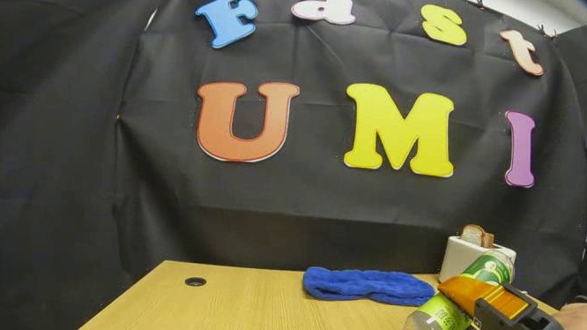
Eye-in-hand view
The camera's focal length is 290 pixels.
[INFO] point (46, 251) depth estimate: 49.2 cm
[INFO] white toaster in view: yes
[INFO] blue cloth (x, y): (369, 285)
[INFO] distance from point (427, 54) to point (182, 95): 82.5 cm
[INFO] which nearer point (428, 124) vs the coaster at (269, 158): no coaster visible
